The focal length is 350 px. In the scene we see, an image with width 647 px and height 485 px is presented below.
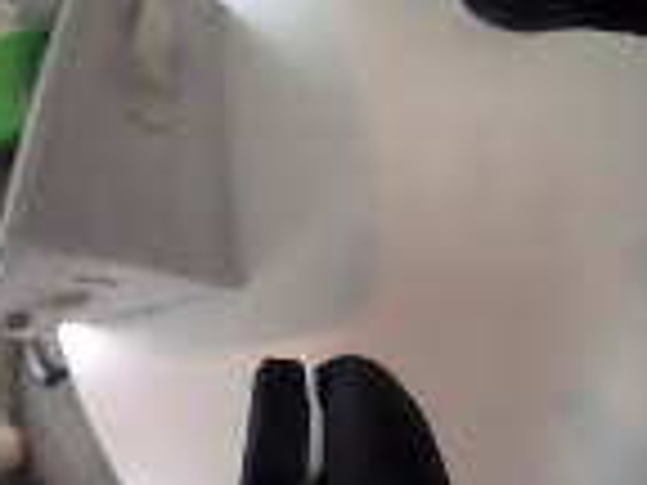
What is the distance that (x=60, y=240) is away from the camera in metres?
0.108

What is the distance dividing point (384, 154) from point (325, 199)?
4.3 centimetres

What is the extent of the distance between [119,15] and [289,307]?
20.3cm

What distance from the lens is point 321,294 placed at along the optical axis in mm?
202

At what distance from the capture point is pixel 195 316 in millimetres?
227

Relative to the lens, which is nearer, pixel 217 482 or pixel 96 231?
pixel 96 231

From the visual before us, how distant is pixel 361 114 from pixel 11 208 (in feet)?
0.643

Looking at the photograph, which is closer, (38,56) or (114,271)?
(114,271)

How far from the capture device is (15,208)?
9.1 centimetres

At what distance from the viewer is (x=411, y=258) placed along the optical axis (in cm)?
19.0

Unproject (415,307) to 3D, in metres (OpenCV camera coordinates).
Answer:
(0.048, 0.032, 0.183)

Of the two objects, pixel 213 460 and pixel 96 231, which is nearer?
pixel 96 231

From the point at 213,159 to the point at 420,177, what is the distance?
129 millimetres

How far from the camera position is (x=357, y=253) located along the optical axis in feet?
0.658

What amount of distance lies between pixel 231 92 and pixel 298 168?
0.098 m

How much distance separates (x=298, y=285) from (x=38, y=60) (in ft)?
0.909

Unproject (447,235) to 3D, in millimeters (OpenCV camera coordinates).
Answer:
(64, -4, 187)

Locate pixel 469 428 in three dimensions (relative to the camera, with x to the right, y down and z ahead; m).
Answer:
(0.078, 0.085, 0.159)

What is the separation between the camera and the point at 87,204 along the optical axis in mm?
124

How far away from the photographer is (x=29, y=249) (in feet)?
0.320

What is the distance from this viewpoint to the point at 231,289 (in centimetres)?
22.0
